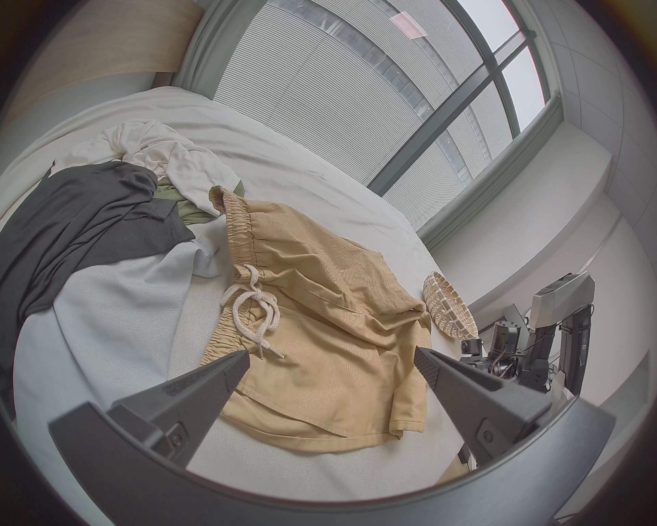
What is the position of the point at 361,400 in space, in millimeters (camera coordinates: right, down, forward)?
(48, 193, 206)

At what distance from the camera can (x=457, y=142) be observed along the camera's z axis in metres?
1.05

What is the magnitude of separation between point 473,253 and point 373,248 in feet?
5.51

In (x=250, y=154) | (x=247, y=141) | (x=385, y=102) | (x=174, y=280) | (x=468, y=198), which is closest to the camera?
(x=174, y=280)

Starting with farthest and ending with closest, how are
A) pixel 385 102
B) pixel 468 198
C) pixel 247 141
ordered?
pixel 468 198
pixel 385 102
pixel 247 141

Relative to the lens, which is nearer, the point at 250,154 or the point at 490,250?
the point at 250,154

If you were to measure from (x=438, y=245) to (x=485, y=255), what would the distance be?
51.3 centimetres

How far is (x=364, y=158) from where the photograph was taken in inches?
48.12

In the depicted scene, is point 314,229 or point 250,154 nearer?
point 314,229

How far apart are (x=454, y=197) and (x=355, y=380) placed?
6.253ft

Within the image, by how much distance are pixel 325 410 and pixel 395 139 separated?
1561 mm

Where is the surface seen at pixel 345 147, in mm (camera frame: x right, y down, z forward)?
(130, -822, 1128)

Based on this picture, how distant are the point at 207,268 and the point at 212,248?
0.121ft

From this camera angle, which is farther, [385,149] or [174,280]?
[385,149]

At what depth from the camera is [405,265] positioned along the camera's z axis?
647mm

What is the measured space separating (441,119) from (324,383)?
1.65m

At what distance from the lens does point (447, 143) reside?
41.75 inches

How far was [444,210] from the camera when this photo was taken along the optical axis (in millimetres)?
1491

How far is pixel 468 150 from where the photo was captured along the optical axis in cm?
109.9

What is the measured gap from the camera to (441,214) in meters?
1.50

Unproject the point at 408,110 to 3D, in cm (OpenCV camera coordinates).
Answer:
(58.3, -109.9, 96.0)

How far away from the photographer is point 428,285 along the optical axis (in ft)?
1.72

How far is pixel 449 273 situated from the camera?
167.1cm
